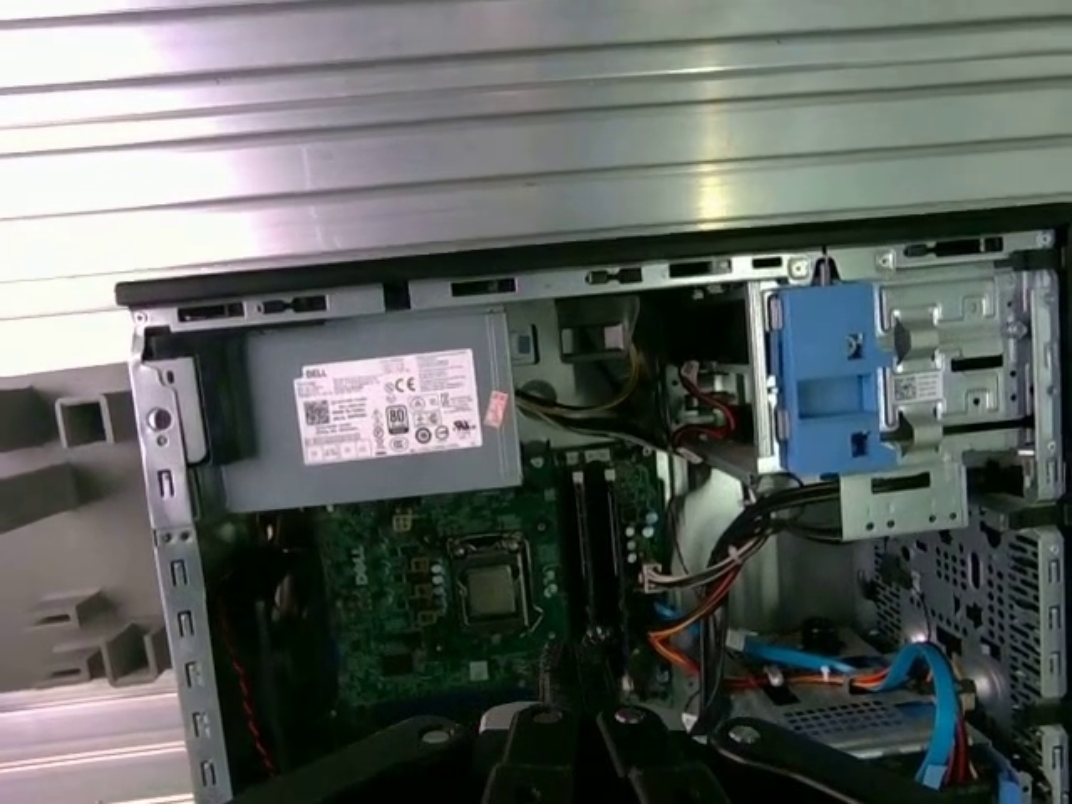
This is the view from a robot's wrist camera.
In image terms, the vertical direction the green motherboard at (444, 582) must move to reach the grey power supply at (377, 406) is up.
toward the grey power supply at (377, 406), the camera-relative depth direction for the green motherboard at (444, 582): closer
